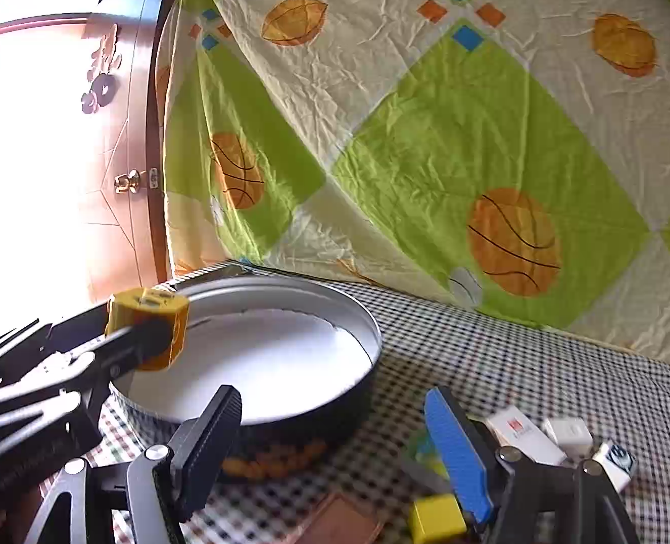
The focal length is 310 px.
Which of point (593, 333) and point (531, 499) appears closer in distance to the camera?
point (531, 499)

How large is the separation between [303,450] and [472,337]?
303mm

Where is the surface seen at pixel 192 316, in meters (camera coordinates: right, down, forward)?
(-0.188, 0.056, 0.376)

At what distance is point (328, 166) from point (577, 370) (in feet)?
1.628

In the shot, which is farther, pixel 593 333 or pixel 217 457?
pixel 593 333

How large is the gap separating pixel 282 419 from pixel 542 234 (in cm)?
41.2

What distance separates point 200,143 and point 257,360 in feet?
1.719

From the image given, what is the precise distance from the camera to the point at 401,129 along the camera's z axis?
1.380ft

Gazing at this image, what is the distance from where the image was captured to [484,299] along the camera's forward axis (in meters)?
0.461

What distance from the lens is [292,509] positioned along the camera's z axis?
0.164 meters

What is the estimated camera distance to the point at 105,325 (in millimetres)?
142

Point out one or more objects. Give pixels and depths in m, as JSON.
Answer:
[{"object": "yellow block", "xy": [437, 518], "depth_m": 0.137}, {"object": "round grey metal tin", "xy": [358, 343], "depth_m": 0.340}, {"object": "checked tabletop", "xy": [555, 364], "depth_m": 0.330}]

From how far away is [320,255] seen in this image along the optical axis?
0.572 metres

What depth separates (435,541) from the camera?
12.8 cm

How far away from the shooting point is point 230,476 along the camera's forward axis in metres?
0.173

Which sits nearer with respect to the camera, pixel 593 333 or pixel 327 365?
pixel 327 365

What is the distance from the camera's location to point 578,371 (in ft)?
1.014

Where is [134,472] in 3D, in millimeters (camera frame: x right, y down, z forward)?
(-50, 48, 53)
